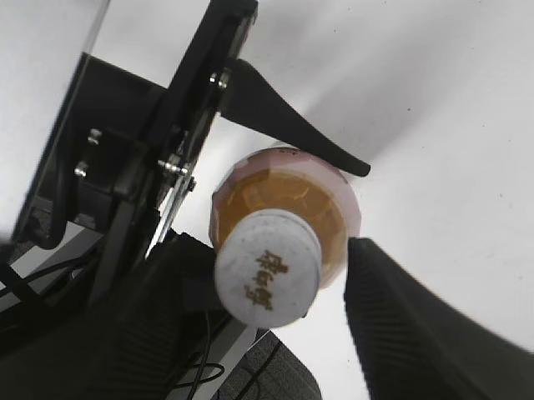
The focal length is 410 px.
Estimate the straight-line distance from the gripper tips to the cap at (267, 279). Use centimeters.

Close to 1.0cm.

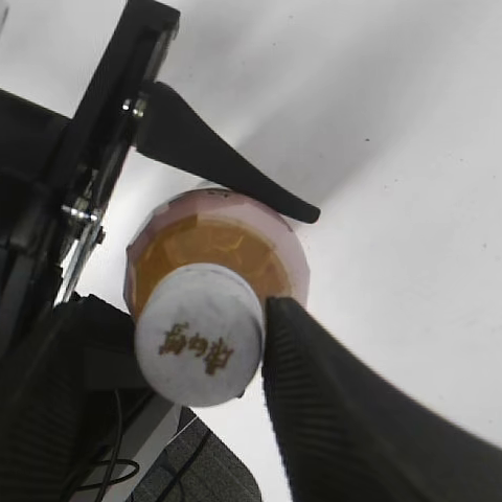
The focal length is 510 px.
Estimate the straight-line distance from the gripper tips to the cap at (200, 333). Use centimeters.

Close to 0.9cm.

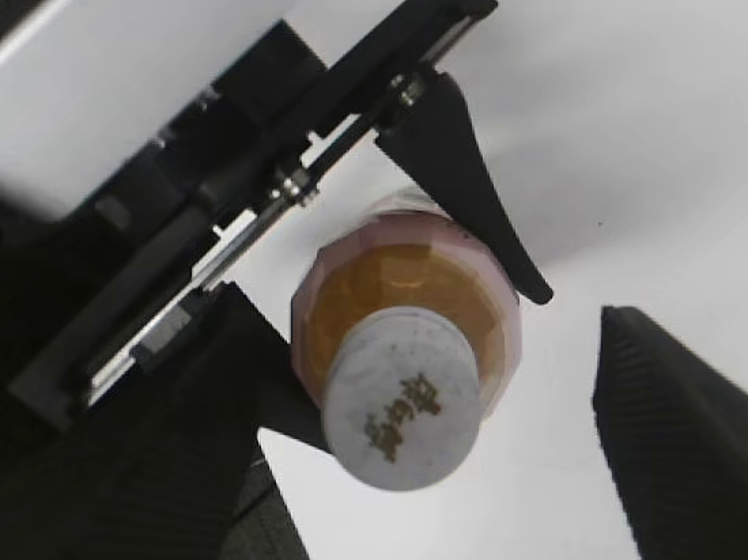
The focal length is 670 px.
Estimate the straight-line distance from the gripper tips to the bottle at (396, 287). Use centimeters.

Close to 4.1cm.

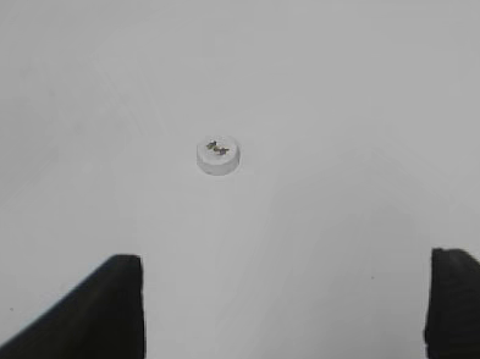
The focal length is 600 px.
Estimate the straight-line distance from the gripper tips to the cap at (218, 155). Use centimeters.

Close to 31.8cm.

